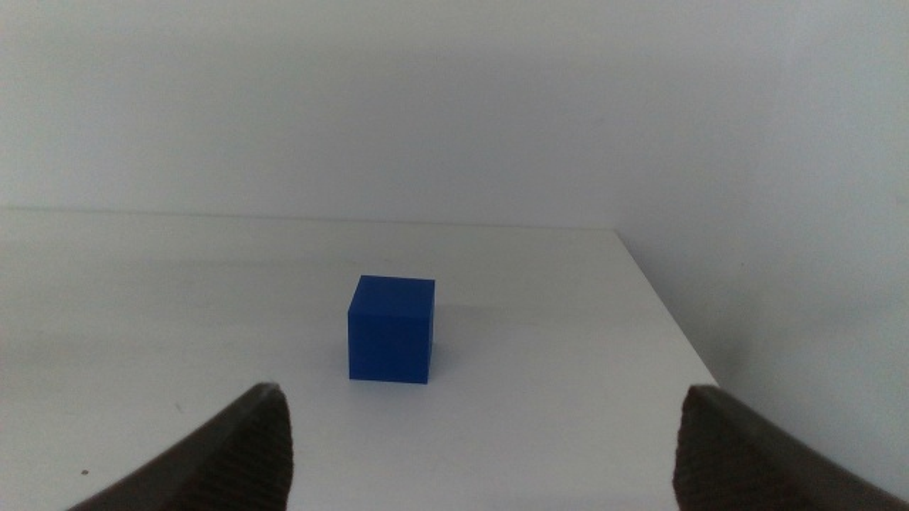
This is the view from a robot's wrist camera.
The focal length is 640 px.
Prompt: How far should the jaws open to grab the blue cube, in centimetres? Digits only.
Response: 5.2

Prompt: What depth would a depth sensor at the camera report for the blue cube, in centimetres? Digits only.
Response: 39.7

